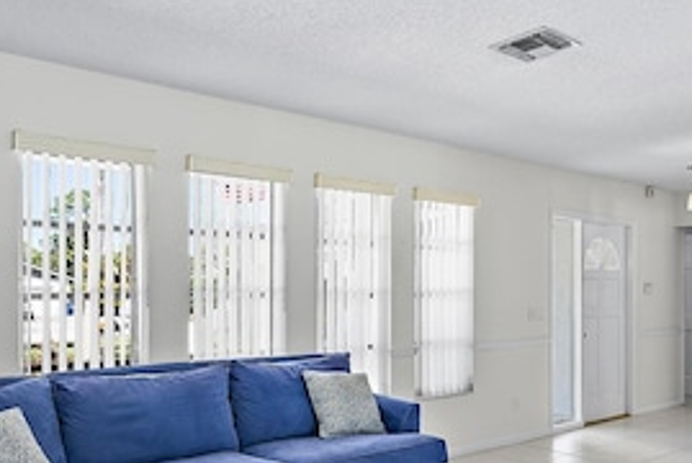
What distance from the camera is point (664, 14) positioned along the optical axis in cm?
296

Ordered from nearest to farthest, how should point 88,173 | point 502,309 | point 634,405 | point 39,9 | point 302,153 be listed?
point 39,9, point 88,173, point 302,153, point 502,309, point 634,405

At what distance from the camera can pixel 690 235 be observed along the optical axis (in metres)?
8.27

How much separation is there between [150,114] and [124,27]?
850 millimetres

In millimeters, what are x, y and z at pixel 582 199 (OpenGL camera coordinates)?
(2357, 286, -6741)

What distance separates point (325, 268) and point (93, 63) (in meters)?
1.94

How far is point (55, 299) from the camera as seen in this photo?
356 cm

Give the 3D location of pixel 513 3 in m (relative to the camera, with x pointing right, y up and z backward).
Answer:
(0.70, 0.93, -2.89)

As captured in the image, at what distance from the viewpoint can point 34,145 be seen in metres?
3.54

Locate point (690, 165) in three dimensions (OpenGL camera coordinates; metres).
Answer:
(3.17, 0.57, -6.24)

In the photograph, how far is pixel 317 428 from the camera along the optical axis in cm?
388

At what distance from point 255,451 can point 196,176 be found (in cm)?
169

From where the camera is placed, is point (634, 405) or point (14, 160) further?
point (634, 405)

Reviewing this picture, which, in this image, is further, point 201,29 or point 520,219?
point 520,219

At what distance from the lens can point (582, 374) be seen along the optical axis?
673 centimetres

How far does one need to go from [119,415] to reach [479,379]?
3303 millimetres

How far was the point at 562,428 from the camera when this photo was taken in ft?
21.0

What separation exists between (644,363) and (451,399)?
10.5 feet

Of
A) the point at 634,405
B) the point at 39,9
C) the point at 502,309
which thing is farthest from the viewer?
the point at 634,405

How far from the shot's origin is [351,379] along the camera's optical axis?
4034 millimetres

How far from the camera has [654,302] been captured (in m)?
7.54

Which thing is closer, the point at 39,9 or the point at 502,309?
the point at 39,9

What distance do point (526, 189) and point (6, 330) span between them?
175 inches
